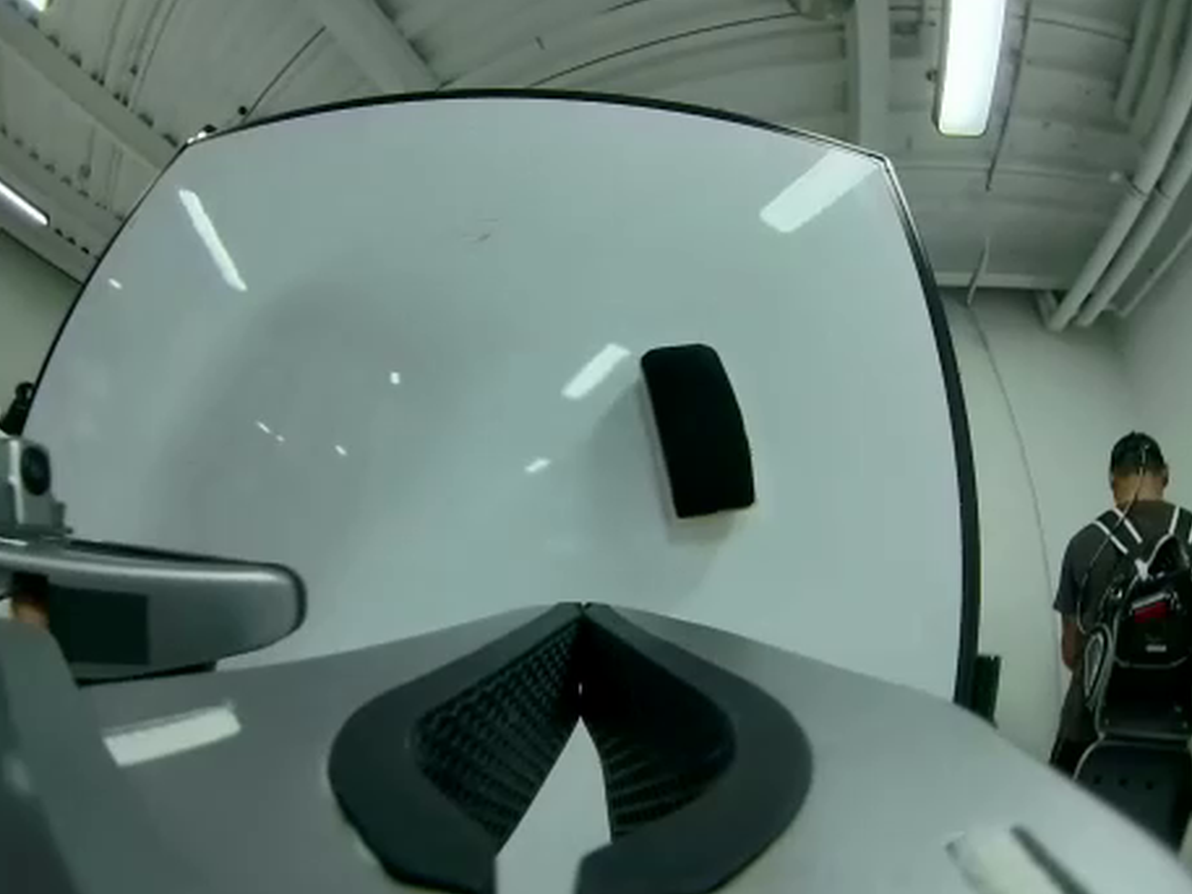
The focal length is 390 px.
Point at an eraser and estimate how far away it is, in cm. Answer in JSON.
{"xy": [700, 433], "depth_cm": 24.4}
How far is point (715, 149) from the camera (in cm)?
34.1
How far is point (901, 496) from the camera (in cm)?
24.1
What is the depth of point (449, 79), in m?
1.199
